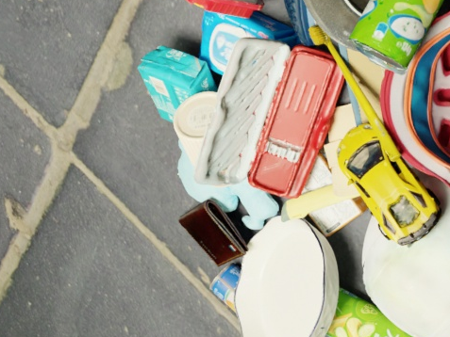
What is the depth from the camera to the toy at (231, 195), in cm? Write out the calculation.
Edge pixels: (177, 160), (275, 216)
Real span parallel to the image plane ≈ 15.9 cm
Span in pixels = √((275 - 177)² + (216 - 160)²) = 113 px
Focal length ≈ 870 px
Distance = focal length · real span / span in pixels = 870 · 15.9 / 113 = 122.4 cm
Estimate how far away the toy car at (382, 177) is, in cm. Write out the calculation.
Edge pixels: (348, 132), (424, 235)
Real span parallel to the image plane ≈ 14.3 cm
Span in pixels = √((424 - 348)² + (235 - 132)²) = 128 px
Distance = focal length · real span / span in pixels = 870 · 14.3 / 128 = 97.2 cm
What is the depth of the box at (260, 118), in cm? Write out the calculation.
Edge pixels: (305, 46), (262, 191)
Real span parallel to the image plane ≈ 18.7 cm
Span in pixels = √((305 - 262)² + (191 - 46)²) = 151 px
Distance = focal length · real span / span in pixels = 870 · 18.7 / 151 = 107.7 cm
